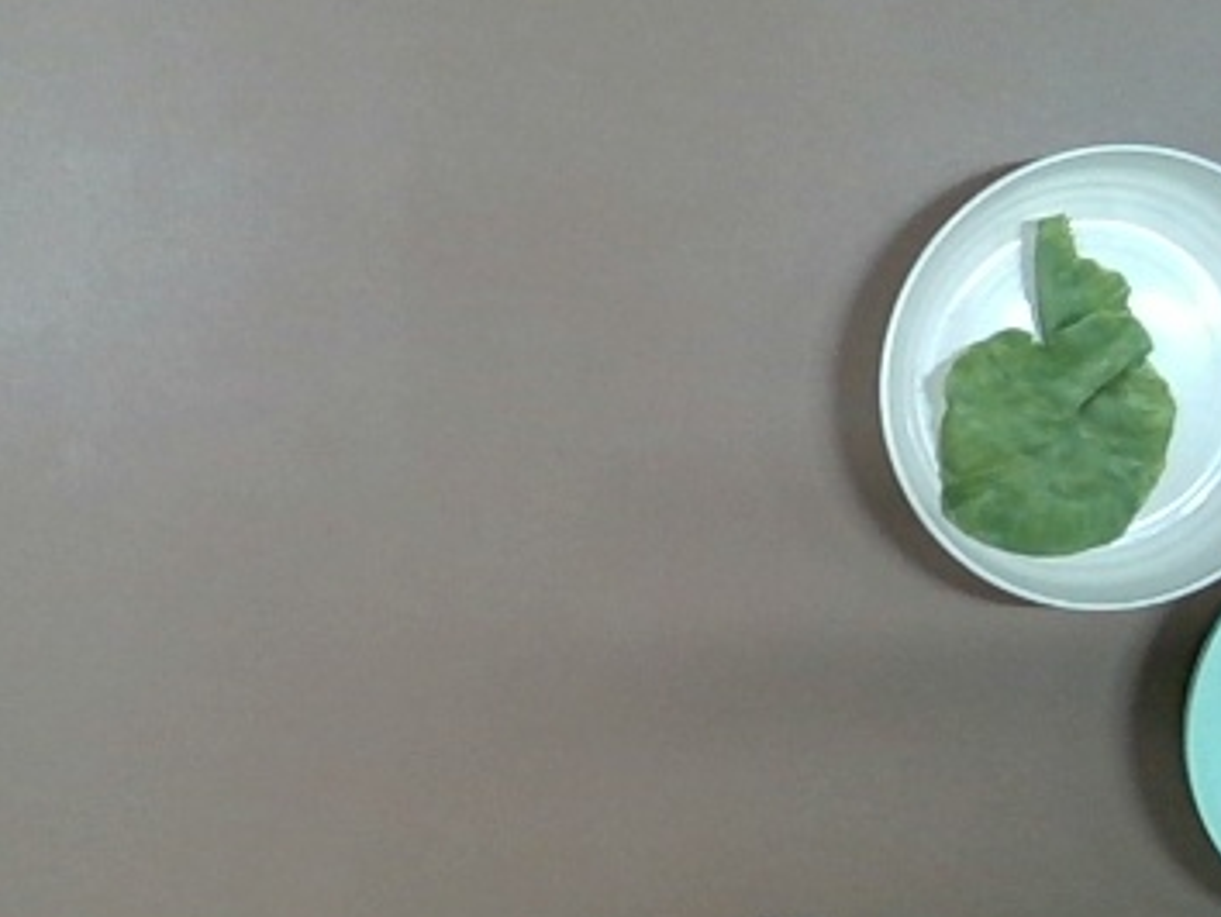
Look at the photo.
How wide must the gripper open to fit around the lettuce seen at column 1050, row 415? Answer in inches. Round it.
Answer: 4 inches
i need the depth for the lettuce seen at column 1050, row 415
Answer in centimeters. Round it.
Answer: 57 centimeters
